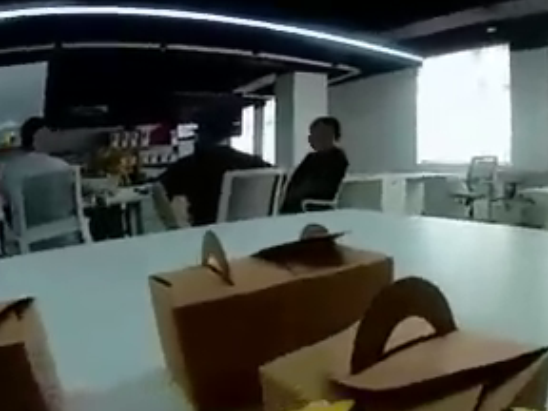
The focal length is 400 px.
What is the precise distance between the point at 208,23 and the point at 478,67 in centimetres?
342.8

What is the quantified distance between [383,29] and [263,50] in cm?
163.4

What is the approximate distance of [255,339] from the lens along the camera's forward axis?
0.273 metres

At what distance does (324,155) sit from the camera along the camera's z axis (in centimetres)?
292.7

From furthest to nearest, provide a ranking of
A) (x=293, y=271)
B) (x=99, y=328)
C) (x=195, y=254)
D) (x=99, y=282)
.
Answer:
(x=195, y=254)
(x=99, y=282)
(x=99, y=328)
(x=293, y=271)

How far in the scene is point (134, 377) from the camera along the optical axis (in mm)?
317

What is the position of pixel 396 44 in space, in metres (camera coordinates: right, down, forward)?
(1.507, -2.174, 4.913)

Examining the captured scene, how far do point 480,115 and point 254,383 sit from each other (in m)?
5.138

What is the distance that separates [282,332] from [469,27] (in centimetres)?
509.6

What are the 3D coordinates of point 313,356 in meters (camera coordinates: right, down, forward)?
(0.014, 0.064, 0.164)

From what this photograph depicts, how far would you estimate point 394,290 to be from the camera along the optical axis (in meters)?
0.148

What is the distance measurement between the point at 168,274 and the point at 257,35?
5.025m

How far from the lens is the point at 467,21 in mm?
3904

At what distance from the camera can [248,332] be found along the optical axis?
270 millimetres

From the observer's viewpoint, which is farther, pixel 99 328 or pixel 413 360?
pixel 99 328

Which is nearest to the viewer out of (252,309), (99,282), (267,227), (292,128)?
(252,309)

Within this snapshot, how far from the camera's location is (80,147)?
18.179 feet

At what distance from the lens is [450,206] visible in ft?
14.207

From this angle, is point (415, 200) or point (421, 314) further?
point (415, 200)

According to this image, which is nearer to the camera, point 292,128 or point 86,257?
point 86,257

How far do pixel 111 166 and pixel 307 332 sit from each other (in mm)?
5437

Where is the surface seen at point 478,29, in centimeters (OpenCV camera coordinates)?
(238.5, -228.6, 423.8)

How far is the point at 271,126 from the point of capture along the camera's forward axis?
6242 mm
